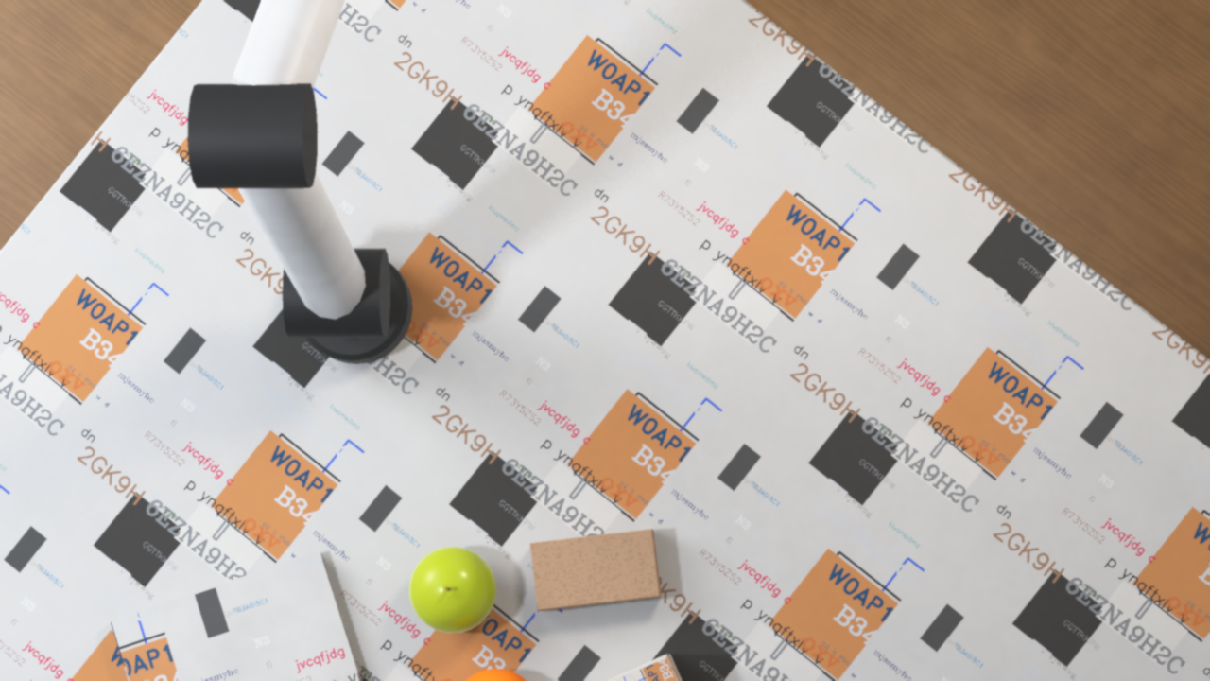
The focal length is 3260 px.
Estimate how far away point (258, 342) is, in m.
2.33
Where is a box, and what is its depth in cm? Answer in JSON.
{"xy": [596, 569], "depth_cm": 228.0}
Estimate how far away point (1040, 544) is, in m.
2.29
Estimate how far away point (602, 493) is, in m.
2.31
